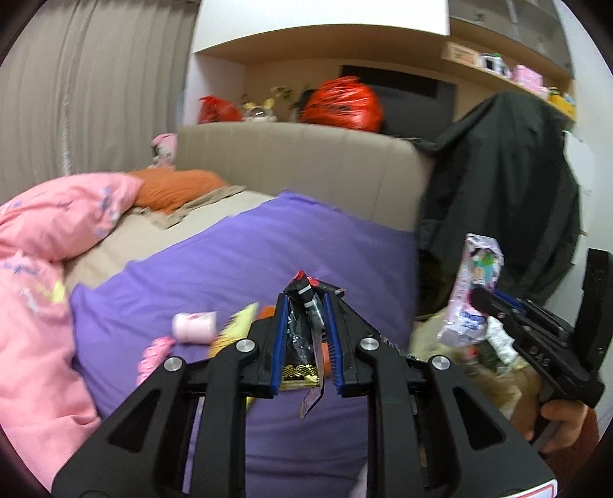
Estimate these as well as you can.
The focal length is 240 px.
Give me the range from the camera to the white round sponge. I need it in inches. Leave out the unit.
not in view
Camera-wise, the point at column 319, row 310 or the point at column 251, row 264, which is closer?
point at column 319, row 310
How far off is the black foil wrapper from whoever took this picture? I need it in inches. Leave out the unit.
4.2
